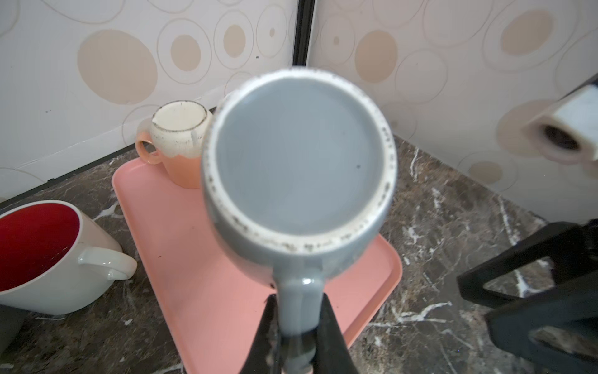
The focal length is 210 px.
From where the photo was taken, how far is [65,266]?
18.3 cm

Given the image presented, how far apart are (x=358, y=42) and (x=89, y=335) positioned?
65.9 cm

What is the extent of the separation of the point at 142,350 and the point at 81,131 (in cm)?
33.1

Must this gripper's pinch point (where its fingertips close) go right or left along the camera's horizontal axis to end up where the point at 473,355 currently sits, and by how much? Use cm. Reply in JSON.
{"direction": "right", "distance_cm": 21.0}

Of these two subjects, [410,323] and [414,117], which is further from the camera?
[414,117]

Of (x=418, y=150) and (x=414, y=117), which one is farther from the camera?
(x=414, y=117)

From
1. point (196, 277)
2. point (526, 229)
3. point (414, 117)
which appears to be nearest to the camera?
point (196, 277)

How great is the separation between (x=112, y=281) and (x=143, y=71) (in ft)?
1.03

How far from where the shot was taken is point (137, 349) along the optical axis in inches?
8.38

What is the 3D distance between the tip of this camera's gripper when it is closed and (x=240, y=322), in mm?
178

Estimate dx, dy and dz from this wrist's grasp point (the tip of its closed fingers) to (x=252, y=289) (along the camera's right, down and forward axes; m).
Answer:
(-0.053, 0.066, 0.161)

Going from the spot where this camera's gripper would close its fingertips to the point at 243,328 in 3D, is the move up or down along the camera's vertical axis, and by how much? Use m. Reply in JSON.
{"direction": "down", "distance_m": 0.095}

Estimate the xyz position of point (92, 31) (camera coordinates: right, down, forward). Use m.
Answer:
(-0.283, -0.202, 0.290)

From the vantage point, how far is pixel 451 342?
0.823ft

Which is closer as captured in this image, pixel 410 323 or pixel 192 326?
pixel 192 326

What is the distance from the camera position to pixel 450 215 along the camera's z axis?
1.193 feet

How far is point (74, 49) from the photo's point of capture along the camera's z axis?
28.6cm

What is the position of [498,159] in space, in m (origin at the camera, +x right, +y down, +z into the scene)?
(0.429, -0.054, 0.443)

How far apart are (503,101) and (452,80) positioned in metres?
0.10

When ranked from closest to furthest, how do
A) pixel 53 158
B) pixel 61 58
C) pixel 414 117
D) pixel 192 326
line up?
1. pixel 192 326
2. pixel 61 58
3. pixel 53 158
4. pixel 414 117

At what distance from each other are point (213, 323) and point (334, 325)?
218mm

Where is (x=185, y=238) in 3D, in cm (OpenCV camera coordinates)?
(-14.9, 6.5, 28.2)

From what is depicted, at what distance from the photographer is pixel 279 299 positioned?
6.5cm

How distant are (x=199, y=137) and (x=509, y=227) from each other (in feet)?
1.71

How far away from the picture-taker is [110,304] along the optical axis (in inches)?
9.17

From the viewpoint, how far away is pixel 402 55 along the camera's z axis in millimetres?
459

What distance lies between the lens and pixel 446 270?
0.993ft
